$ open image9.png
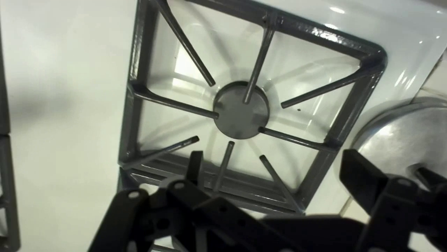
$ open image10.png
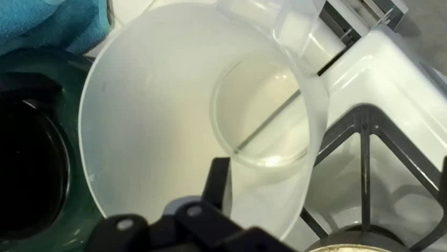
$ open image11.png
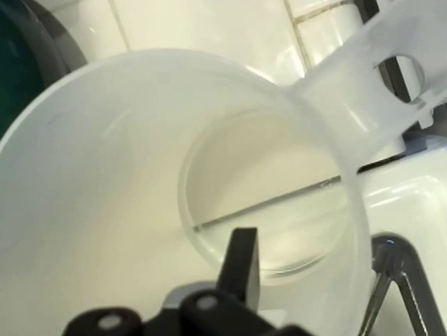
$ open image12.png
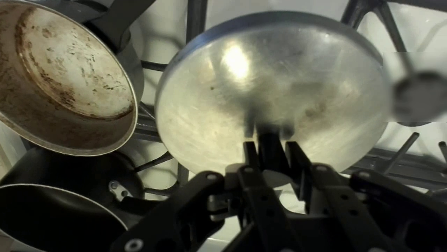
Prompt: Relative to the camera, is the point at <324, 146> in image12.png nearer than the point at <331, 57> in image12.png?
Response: No

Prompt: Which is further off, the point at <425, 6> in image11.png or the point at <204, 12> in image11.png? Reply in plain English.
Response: Of the point at <425, 6> in image11.png and the point at <204, 12> in image11.png, the camera is farther from the point at <204, 12> in image11.png.

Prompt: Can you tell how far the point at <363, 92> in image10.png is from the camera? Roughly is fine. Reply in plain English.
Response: The point at <363, 92> in image10.png sits 14 in from the camera.

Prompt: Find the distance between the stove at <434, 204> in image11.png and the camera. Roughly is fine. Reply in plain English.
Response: Looking through the camera, the stove at <434, 204> in image11.png is about 13 in away.

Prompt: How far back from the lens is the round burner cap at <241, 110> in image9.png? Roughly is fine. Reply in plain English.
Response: The estimated depth of the round burner cap at <241, 110> in image9.png from the camera is 12 in.

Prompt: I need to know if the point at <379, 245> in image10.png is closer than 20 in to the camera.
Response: Yes

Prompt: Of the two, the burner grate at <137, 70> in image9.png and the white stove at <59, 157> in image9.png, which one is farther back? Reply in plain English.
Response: Comparing how far the burner grate at <137, 70> in image9.png and the white stove at <59, 157> in image9.png are from the camera, the farther is the white stove.

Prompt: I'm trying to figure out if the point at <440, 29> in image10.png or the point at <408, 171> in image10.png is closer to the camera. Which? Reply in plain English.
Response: Depth-wise, of the point at <440, 29> in image10.png and the point at <408, 171> in image10.png, the nearer is the point at <408, 171> in image10.png.

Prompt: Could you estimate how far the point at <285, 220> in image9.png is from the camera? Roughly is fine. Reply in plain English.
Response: The range from the camera to the point at <285, 220> in image9.png is 4 in.

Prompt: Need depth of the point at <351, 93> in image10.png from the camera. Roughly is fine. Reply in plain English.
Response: The depth of the point at <351, 93> in image10.png is 14 in.

